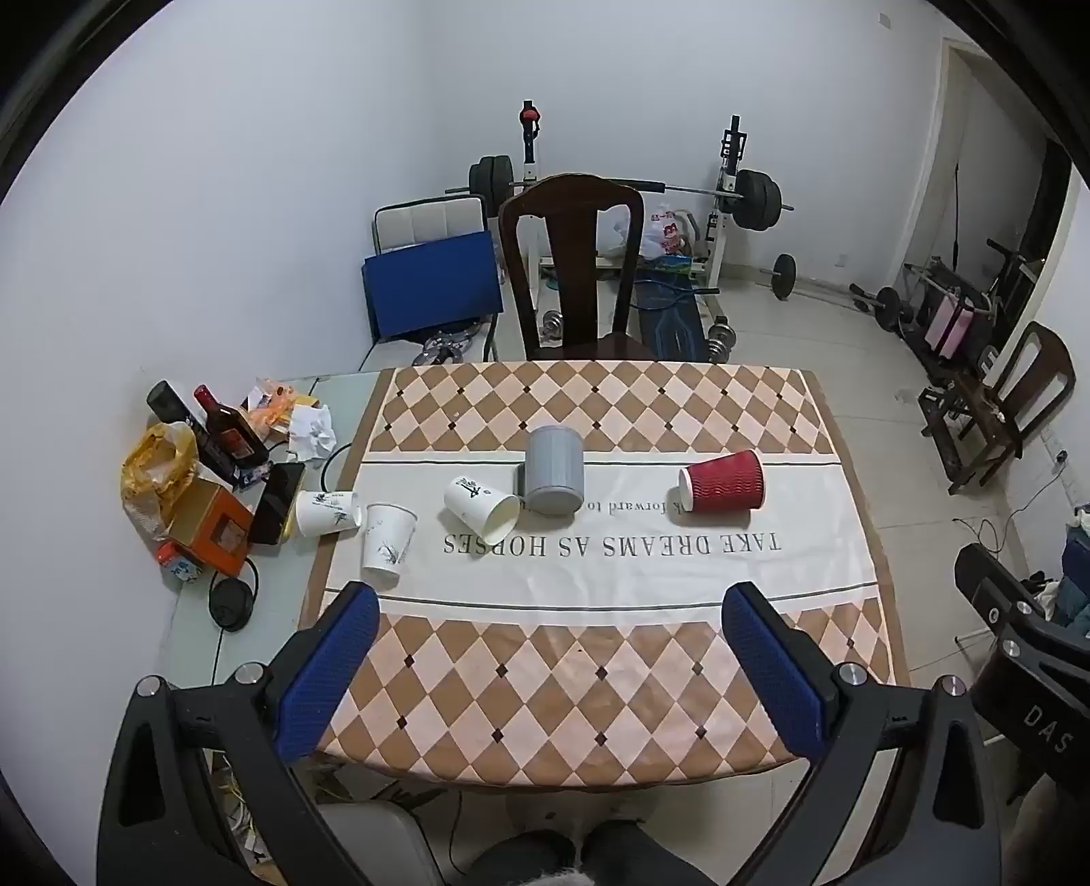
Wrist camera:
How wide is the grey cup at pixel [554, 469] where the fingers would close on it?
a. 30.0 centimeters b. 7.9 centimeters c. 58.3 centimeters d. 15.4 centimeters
b.
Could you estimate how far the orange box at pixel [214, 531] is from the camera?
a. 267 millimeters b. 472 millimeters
b.
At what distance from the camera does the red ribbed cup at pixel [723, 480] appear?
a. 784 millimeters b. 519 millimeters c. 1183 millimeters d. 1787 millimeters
b.
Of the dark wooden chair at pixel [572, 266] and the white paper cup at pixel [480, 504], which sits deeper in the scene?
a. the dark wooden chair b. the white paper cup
a.
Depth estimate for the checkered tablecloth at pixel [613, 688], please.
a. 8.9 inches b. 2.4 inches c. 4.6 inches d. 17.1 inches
d.
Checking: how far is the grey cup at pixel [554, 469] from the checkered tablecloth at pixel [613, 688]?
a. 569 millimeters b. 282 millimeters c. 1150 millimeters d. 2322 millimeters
b.
